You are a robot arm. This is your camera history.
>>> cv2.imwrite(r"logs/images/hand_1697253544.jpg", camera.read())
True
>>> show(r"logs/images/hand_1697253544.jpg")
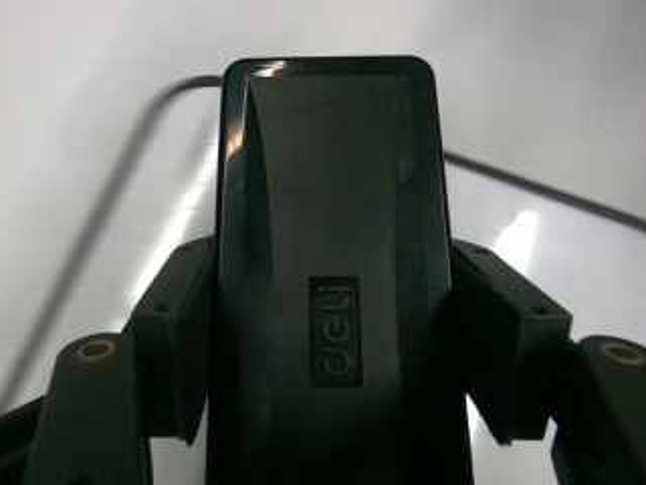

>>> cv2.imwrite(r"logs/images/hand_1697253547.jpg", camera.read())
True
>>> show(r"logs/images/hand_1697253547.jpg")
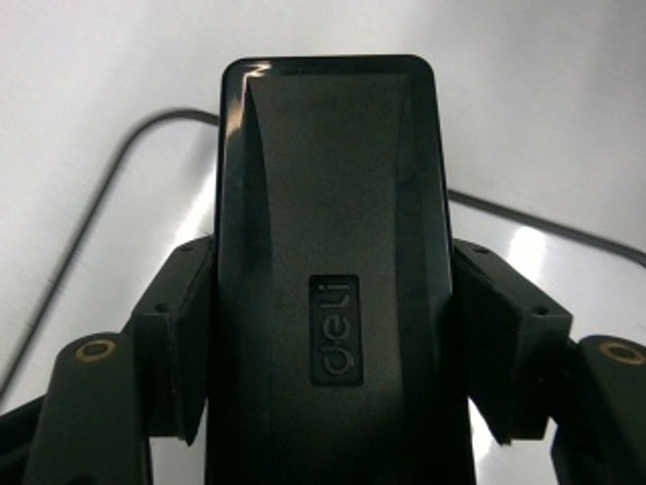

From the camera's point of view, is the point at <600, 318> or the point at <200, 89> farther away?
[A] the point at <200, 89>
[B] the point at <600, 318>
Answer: A
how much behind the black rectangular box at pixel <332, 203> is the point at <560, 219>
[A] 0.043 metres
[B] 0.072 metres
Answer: A
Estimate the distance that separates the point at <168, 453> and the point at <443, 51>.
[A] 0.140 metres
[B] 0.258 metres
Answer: A
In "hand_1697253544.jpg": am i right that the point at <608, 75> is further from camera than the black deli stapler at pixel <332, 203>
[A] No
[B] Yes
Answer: B
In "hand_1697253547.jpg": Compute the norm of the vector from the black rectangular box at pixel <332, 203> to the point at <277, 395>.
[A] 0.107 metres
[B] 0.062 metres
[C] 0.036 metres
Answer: C
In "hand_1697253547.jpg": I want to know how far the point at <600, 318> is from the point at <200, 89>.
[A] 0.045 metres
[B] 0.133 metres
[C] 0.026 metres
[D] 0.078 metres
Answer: B
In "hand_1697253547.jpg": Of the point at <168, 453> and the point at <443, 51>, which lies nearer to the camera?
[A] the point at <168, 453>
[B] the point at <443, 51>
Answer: A
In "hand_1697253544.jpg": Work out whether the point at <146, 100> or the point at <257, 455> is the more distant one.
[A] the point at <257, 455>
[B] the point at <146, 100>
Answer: B
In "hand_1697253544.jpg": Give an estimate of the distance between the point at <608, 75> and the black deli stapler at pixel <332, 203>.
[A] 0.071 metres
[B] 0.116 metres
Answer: B
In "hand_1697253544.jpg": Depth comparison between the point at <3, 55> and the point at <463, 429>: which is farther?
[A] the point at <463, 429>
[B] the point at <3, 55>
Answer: B
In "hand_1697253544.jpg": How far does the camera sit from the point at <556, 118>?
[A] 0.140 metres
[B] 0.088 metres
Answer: A
